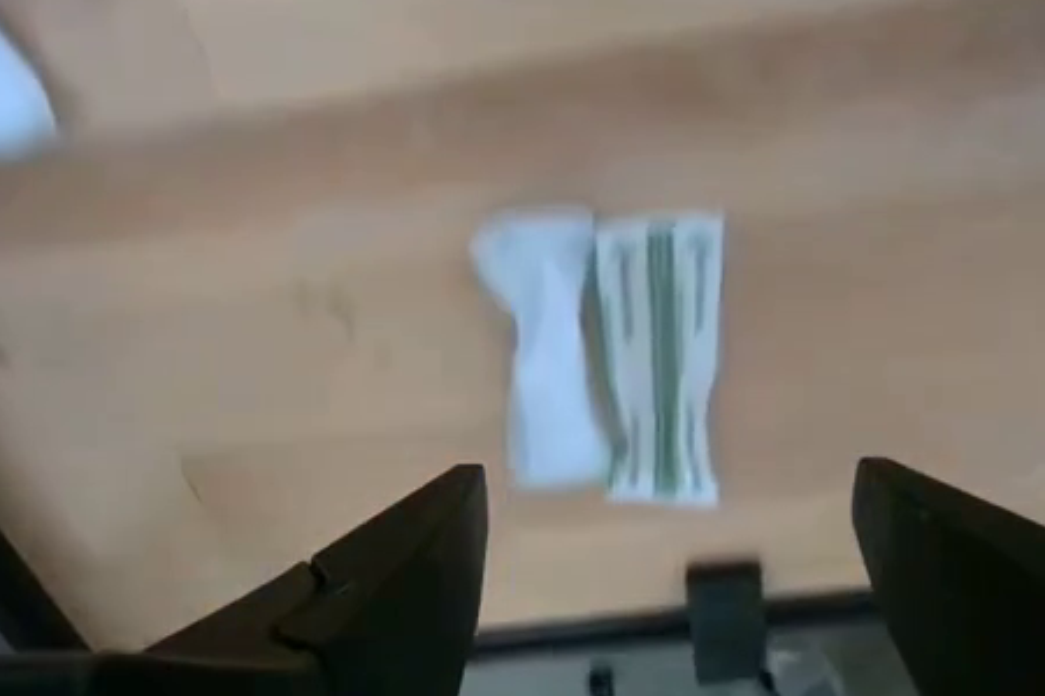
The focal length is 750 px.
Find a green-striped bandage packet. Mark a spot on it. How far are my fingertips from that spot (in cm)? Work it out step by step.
Where the fingertips would meet: pixel (666, 487), depth ≈ 11.0 cm
Green-striped bandage packet: pixel (660, 254), depth ≈ 19.0 cm
Forward = object depth − fingertip depth = 19.0 − 11.0 = 8.0 cm
Right of the fingertips ≈ 0.6 cm
Down from the fingertips ≈ -4.5 cm
Distance = √(forward² + right² + down²) = √(8.0² + 0.6² + (-4.5)²) = 9.2 cm
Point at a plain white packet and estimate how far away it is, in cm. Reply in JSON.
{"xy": [535, 244], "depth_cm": 18.8}
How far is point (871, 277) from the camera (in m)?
0.193
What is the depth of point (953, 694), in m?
0.081
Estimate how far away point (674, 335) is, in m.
0.201
